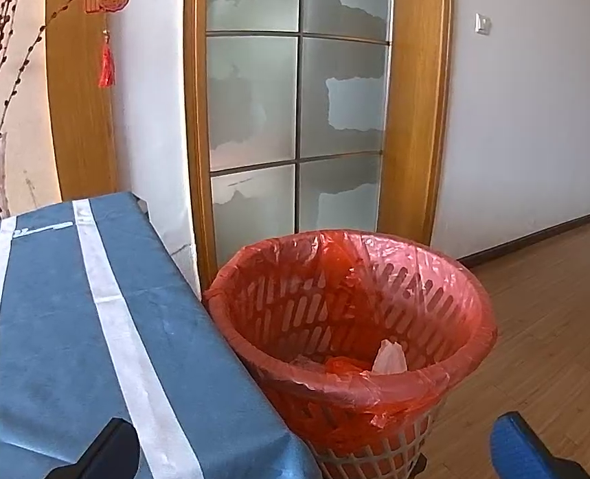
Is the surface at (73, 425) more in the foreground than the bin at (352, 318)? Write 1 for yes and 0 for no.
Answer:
1
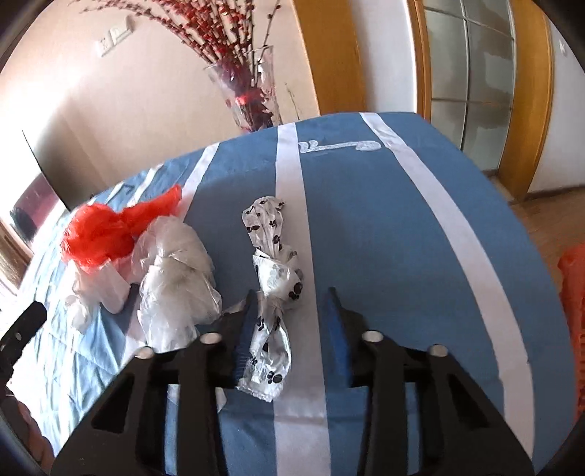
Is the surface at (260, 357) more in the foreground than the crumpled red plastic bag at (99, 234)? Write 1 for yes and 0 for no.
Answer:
1
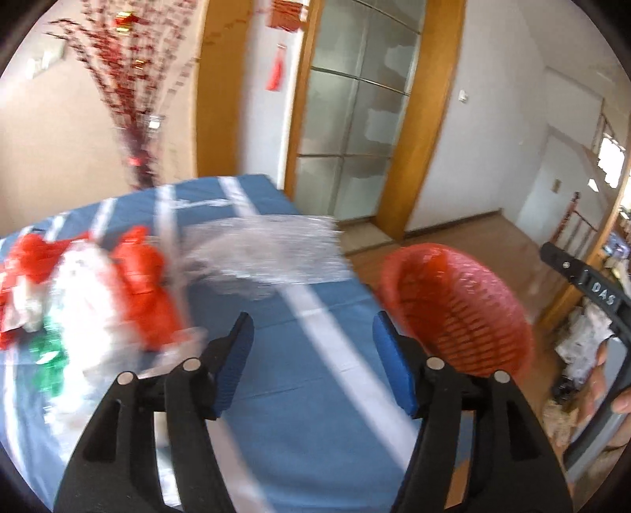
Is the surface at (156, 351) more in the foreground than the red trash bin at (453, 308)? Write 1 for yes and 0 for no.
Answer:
1
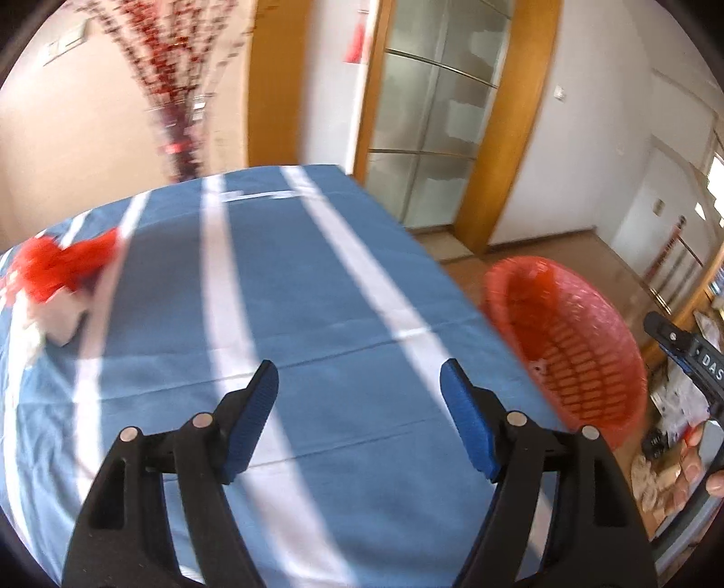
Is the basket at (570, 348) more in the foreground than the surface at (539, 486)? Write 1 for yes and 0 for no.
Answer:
0
